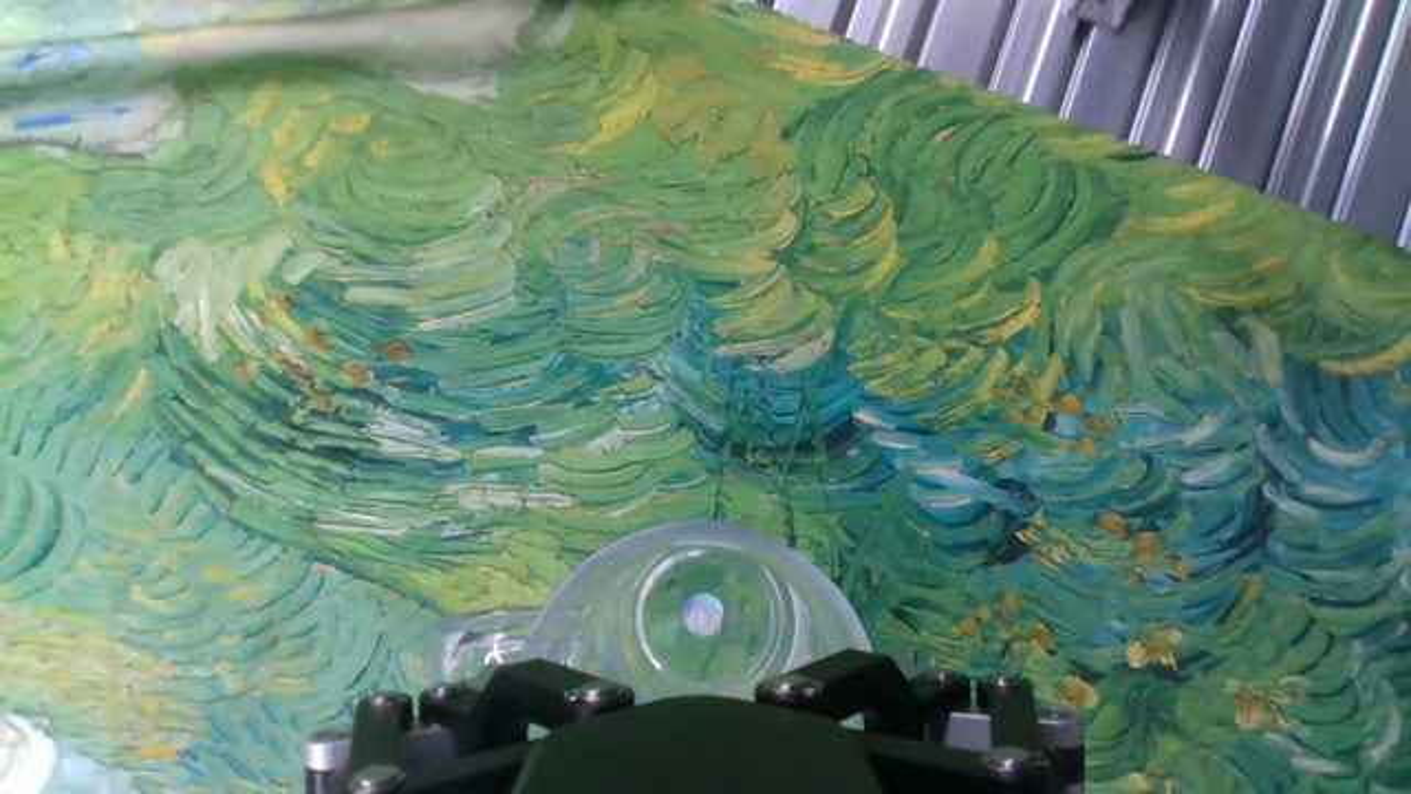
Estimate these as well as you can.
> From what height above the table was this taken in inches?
19.8
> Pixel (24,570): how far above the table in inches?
0.0
